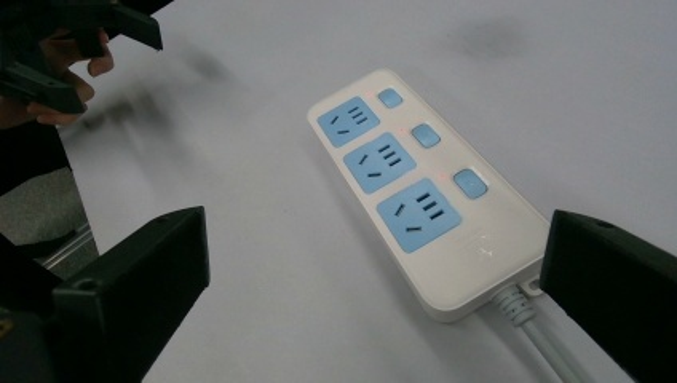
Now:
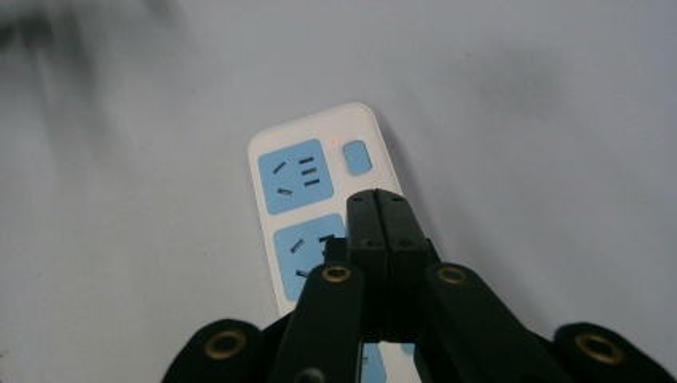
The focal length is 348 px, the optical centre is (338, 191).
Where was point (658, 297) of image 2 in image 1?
[653, 131]
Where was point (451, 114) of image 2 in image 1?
[450, 70]
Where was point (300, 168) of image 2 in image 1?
[350, 115]
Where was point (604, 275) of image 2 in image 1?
[605, 130]
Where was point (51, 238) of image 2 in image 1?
hidden
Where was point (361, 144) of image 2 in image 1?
[391, 90]
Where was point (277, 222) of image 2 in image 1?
[343, 150]
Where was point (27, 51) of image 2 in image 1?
[117, 125]
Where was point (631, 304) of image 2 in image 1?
[634, 142]
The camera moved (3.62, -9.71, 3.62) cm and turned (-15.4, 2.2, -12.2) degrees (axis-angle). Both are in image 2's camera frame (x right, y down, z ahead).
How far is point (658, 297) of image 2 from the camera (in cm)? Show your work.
Same point in image 1: (653, 131)
Lens distortion: small
Corrected for the turn = (653, 131) rotated by (15.4, -2.2, 12.2) degrees = (662, 104)
Parallax in y = 104 − 297 = -193 px
Pixels from centre = 104 − 191 = -87 px
Depth = (focal length × move down − pixels from centre × move ahead) ÷ parallax = (348 × (-9.71) − (-87) × 3.62) ÷ (-193) = (-3379.08 − (-314.94)) ÷ (-193) = -3064.14 ÷ (-193) = 15.9 cm
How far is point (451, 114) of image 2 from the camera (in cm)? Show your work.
Same point in image 1: (450, 70)
Lens distortion: small
Corrected for the turn = (450, 70) rotated by (15.4, -2.2, 12.2) degrees = (486, -15)
Parallax in y = -15 − 114 = -129 px
Pixels from centre = -15 − 191 = -206 px
Depth = (focal length × move down − pixels from centre × move ahead) ÷ parallax = (348 × (-9.71) − (-206) × 3.62) ÷ (-129) = (-3379.08 − (-745.72)) ÷ (-129) = -2633.36 ÷ (-129) = 20.4 cm
